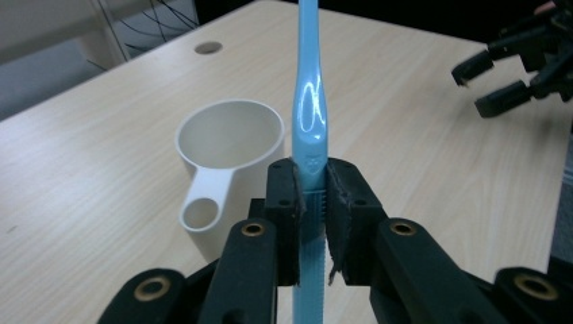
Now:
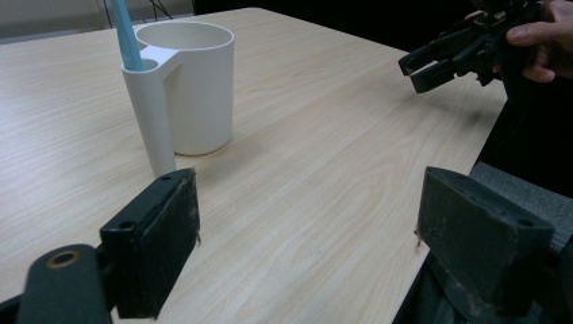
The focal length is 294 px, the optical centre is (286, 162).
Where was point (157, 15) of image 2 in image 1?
[154, 5]
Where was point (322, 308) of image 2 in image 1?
out of view
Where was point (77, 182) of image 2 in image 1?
hidden
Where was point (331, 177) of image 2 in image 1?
hidden
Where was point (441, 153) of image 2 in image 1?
[516, 191]
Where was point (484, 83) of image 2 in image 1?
[565, 99]
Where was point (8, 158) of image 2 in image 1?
[70, 276]
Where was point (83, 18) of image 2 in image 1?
[82, 24]
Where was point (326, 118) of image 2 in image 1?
[378, 159]
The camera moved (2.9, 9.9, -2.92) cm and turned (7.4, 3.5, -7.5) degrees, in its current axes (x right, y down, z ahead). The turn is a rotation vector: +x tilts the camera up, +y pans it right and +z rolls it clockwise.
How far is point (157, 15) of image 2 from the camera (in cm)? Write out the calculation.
In image 1: (154, 5)
Lens distortion: small
Without the rotation = (154, 5) rotated by (-7.4, -3.5, 7.5) degrees = (160, 31)
Shift in y = 31 − 15 = 16 px
Pixels from centre = 31 − 162 = -131 px
Depth = (focal length × move down − pixels from centre × move ahead) ÷ shift = (294 × 9.9 − (-131) × (-2.92)) ÷ 16 = (2910.6 − 382.52) ÷ 16 = 2528.08 ÷ 16 = 158.0 cm
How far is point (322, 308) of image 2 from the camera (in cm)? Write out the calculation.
In image 1: out of view, so can't triangulate
Depth ≈ 17.0 cm
